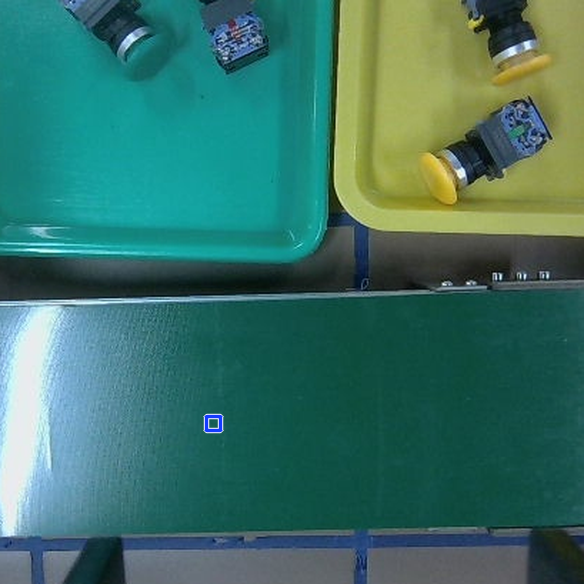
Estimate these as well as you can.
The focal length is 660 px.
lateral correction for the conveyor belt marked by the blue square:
left
